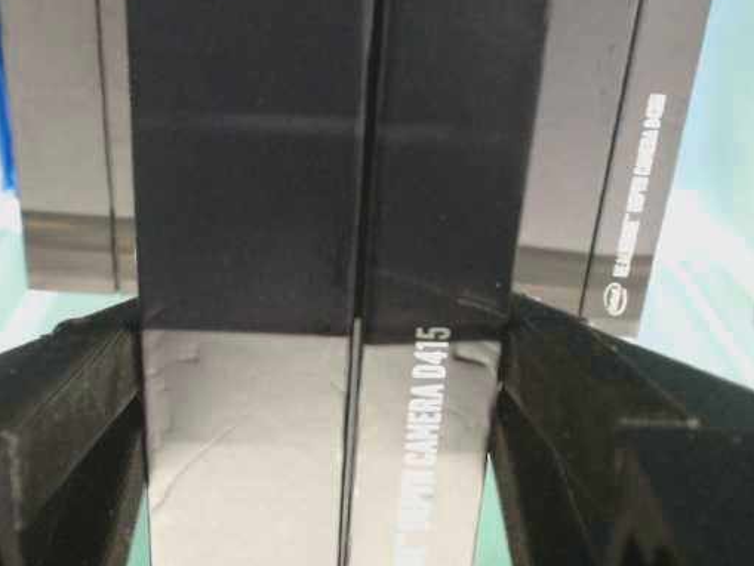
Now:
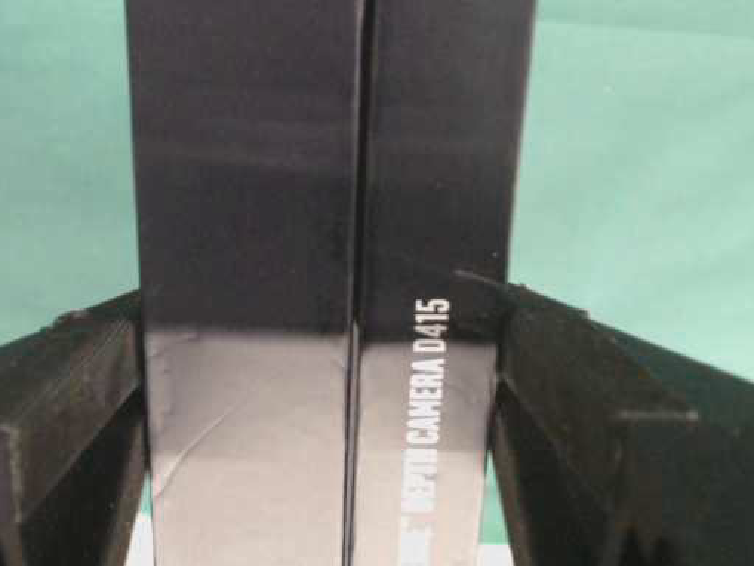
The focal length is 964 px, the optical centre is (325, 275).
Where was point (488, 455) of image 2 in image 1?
moved
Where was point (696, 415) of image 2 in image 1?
on the gripper
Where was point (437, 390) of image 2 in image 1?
moved
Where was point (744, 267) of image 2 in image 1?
out of view
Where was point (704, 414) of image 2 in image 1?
on the gripper
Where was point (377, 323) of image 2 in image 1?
moved
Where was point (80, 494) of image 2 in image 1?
on the gripper
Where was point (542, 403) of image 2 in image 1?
on the gripper
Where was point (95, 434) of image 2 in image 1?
on the gripper
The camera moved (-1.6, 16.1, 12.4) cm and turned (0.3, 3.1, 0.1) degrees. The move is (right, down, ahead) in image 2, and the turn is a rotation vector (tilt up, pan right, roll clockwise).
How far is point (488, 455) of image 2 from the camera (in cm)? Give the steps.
Match in image 1: it moved, so can't triangulate
Estimated depth ≈ 14.2 cm
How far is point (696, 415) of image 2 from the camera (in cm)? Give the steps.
Match in image 1: it moves with the camera, so can't triangulate
Estimated depth ≈ 9.6 cm
